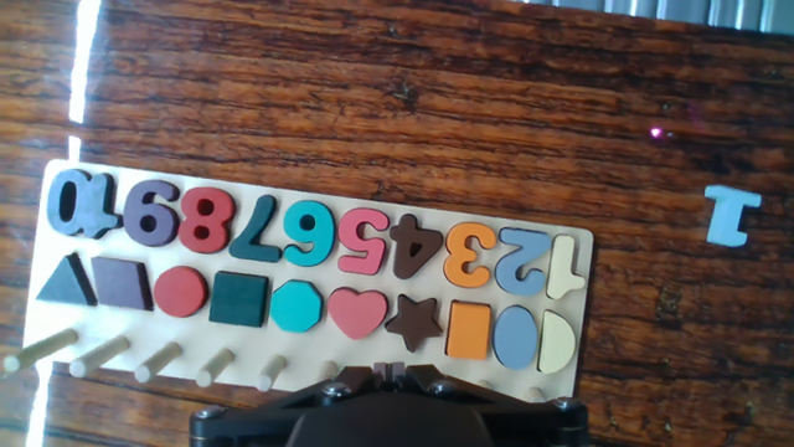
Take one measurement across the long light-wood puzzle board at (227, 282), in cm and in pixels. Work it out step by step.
Physical span: about 40.0 cm
Edge pixels: (34, 257), (581, 330)
Apparent span = sqrt((581 - 34)^2 + (330 - 257)^2) = 552 px
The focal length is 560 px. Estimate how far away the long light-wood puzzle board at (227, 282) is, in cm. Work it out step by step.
Depth = focal length * physical span / apparent span = 560 * 40.0 / 552 = 40.6 cm
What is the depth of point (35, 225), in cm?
41.0
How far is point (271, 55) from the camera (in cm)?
41.1
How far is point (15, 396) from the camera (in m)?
0.414
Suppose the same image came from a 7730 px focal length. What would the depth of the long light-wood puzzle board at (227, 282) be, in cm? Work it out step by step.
Depth = focal length * physical span / apparent span = 7730 * 40.0 / 552 = 560.1 cm
